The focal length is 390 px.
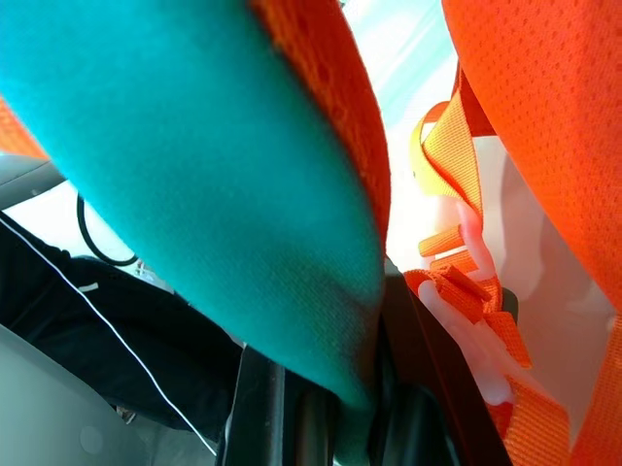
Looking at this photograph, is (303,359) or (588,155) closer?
(303,359)

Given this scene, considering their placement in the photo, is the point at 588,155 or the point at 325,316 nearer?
the point at 325,316

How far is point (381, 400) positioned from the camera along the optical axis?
64mm

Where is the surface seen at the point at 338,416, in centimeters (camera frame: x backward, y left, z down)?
(-6.5, -0.6, 3.2)

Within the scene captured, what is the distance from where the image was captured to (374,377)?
0.211 ft

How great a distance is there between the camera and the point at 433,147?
0.14 meters

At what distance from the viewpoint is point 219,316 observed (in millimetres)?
56

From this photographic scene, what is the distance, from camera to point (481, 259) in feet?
0.46

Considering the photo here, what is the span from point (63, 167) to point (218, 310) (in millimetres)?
28

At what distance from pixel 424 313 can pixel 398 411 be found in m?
0.02

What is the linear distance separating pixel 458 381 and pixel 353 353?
0.02 metres

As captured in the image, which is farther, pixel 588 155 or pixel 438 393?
pixel 588 155

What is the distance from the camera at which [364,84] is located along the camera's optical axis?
0.197 ft

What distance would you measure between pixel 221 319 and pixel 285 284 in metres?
0.01

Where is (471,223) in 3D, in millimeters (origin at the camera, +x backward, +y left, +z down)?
(-141, -61, -3)

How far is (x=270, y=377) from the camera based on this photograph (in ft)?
0.20

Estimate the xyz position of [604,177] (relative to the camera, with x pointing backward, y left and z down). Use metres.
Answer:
(-0.094, -0.074, -0.014)

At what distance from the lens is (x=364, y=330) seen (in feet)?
0.20

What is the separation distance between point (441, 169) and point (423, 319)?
0.09 meters

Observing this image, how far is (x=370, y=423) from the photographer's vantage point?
0.07m

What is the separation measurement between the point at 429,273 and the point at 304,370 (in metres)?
0.08
